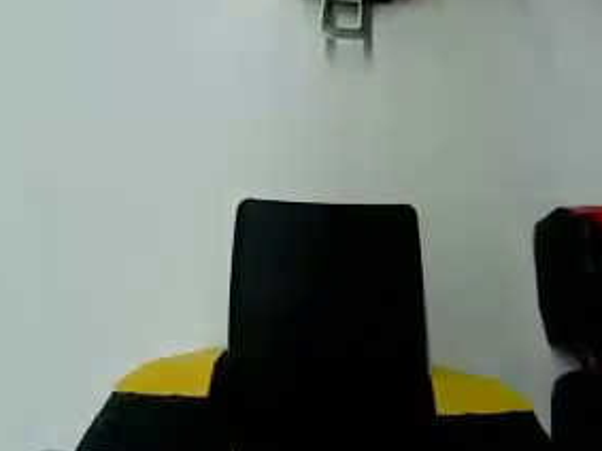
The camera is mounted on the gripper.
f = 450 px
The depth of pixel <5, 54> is 19 centimetres.
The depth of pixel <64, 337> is 13 centimetres.
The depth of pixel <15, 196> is 16 centimetres.
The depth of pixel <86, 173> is 16 centimetres.
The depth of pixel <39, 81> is 18 centimetres.
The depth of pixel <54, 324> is 13 centimetres.
